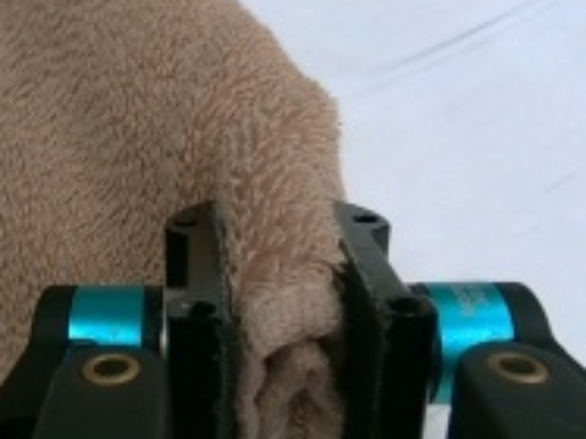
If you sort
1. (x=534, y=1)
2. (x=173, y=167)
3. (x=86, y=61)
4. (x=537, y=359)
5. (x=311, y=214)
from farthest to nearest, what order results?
(x=534, y=1), (x=86, y=61), (x=173, y=167), (x=311, y=214), (x=537, y=359)

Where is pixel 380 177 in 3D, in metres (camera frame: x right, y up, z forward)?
(0.024, 0.012, 0.202)

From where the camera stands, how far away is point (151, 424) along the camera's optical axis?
6.1 cm

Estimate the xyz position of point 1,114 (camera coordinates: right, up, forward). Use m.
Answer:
(-0.070, 0.025, 0.156)

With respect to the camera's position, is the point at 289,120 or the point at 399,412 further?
the point at 289,120

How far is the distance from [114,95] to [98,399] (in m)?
0.09

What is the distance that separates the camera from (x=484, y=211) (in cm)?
20.1

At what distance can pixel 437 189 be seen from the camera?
7.98 inches

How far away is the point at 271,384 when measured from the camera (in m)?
0.09

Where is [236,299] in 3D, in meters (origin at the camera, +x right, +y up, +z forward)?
(-0.008, -0.011, 0.092)

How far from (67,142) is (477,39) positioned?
14.9 cm

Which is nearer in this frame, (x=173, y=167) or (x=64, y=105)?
(x=173, y=167)

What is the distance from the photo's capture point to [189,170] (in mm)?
122

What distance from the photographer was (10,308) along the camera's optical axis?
0.430 ft

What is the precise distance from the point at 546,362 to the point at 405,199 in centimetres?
12.7

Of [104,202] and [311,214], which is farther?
[104,202]

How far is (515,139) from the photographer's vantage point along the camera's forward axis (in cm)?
21.6

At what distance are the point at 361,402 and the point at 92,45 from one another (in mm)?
106

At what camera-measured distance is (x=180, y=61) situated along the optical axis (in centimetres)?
13.6

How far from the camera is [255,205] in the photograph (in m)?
0.10

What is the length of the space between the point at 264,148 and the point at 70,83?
0.06 m

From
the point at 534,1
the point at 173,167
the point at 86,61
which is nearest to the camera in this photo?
the point at 173,167

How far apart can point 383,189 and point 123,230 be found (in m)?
0.09
